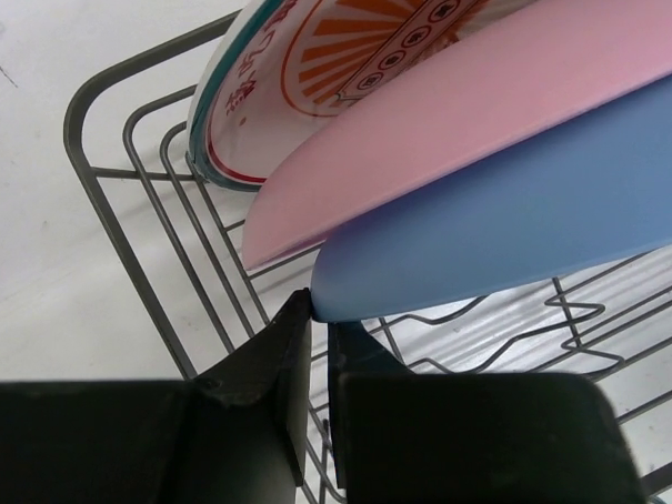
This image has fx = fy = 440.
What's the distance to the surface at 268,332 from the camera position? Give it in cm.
about 11 centimetres
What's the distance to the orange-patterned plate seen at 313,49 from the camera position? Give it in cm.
about 14 centimetres
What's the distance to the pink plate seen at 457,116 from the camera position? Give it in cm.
about 8 centimetres
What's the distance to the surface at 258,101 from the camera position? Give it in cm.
about 15 centimetres
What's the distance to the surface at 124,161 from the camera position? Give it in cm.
about 25 centimetres
